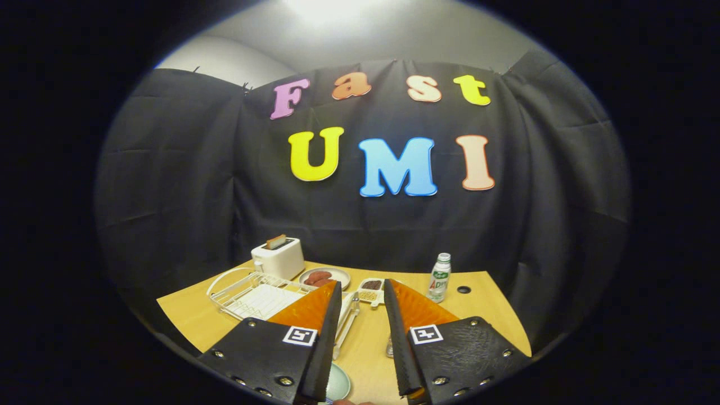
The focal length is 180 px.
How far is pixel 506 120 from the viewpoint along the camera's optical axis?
0.617m

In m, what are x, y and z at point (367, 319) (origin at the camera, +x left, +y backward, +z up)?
(-0.005, -0.446, -0.366)

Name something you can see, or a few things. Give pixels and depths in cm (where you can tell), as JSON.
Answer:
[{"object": "wooden table", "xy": [484, 315]}, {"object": "white wire dish rack", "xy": [253, 292]}, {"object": "white toaster", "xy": [277, 257], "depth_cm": 59.4}, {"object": "small divided snack dish", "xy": [371, 289], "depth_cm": 58.7}, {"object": "pale round plate", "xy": [339, 386]}, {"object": "small bottle", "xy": [440, 277], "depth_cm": 46.8}]

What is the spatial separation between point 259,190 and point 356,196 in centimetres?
55.5

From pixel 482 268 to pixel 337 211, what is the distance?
806 millimetres

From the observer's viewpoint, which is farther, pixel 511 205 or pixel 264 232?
pixel 264 232

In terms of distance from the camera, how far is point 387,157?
79.4 centimetres

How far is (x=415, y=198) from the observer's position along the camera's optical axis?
0.794 metres

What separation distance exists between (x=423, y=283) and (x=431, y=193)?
43.7 cm

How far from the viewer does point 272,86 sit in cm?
80.6

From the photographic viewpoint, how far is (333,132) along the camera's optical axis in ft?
2.687

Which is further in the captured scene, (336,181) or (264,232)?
(264,232)

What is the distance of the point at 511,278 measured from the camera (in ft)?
2.197

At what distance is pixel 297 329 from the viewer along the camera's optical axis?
0.207 ft

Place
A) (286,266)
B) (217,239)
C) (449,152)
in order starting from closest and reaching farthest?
(286,266) < (449,152) < (217,239)

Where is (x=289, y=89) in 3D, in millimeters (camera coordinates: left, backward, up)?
(459, -803, 827)

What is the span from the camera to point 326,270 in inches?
29.16

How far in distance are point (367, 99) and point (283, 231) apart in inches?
35.83
